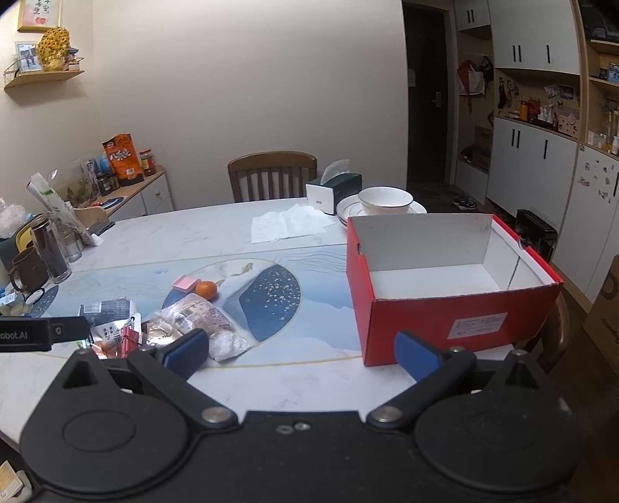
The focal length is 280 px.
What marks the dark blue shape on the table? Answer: It is speckled with small gold-coloured dots.
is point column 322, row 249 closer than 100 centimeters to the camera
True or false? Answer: true
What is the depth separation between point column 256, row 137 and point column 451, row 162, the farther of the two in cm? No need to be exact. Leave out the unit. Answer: 149
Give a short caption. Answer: Robot gripper facing a cluttered dining table
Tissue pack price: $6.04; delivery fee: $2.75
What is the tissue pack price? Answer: $6.04
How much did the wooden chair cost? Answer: Can't tell from the photo.
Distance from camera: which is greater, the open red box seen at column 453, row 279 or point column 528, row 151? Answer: point column 528, row 151
